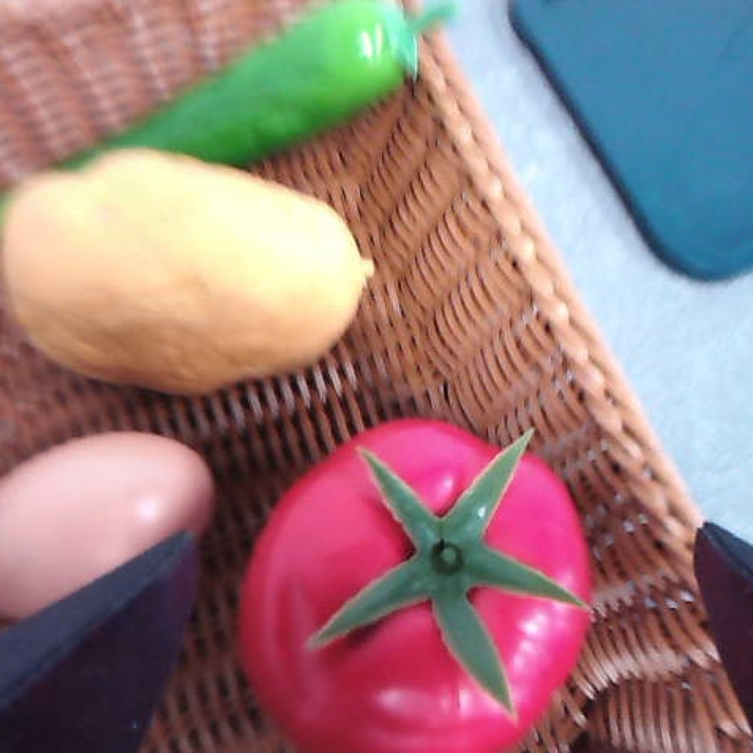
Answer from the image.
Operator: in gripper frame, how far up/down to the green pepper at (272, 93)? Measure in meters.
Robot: Shift 0.074 m up.
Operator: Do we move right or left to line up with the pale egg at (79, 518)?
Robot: My answer: left.
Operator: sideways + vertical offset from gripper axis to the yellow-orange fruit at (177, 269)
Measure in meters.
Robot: You'd move 0.070 m left and 0.032 m up.
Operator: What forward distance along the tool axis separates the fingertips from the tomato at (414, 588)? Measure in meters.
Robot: 0.016 m from the fingertips.
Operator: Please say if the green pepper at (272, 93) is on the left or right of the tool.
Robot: Hmm, left.
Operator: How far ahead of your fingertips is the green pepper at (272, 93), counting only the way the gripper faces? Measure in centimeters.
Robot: About 13.3 cm along the axis.
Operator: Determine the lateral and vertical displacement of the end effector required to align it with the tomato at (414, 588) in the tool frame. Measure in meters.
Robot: The alignment correction needed for the tomato at (414, 588) in gripper coordinates is 0.008 m left and 0.020 m down.
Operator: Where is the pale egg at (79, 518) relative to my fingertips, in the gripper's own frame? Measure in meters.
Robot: Shift 0.091 m left, 0.024 m down and 0.048 m forward.
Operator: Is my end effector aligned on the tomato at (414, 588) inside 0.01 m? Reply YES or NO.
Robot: NO
